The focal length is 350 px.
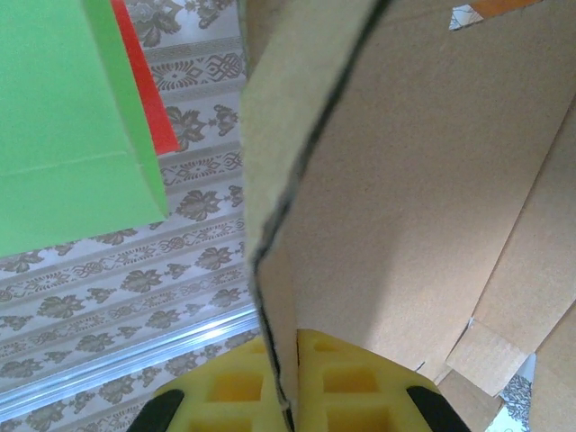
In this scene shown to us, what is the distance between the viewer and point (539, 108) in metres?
0.135

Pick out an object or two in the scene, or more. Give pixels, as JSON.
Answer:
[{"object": "upright cardboard wall", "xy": [414, 180]}]

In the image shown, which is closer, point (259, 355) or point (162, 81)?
point (259, 355)

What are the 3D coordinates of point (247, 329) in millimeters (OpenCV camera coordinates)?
(-101, 263, 810)

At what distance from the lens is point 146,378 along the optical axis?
74.4 cm

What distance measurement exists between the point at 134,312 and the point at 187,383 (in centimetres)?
70.1

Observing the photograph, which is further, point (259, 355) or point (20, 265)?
point (20, 265)

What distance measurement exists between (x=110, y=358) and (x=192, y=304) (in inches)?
8.37

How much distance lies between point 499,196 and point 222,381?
14.2 centimetres

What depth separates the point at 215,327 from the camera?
0.796m

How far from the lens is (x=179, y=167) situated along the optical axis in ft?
1.650

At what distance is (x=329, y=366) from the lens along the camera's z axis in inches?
2.82

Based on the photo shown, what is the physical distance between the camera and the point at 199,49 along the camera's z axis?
0.403 metres

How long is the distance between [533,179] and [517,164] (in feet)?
0.070

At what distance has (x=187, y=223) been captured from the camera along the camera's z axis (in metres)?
0.581

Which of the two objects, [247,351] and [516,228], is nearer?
[247,351]

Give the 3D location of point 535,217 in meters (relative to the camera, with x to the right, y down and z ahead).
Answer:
(0.118, 0.001, 0.168)

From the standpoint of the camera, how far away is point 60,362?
704mm
